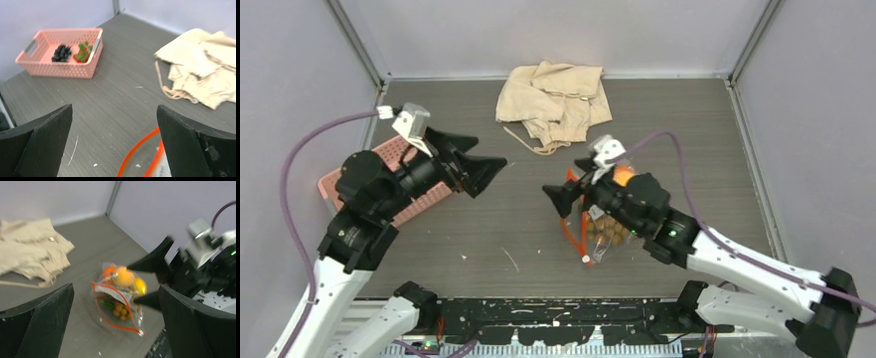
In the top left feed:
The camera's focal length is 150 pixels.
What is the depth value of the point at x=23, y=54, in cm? 55 cm
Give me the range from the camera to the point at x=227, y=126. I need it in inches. 15 in
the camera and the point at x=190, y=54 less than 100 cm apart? Yes
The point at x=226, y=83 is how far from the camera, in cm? 43 cm
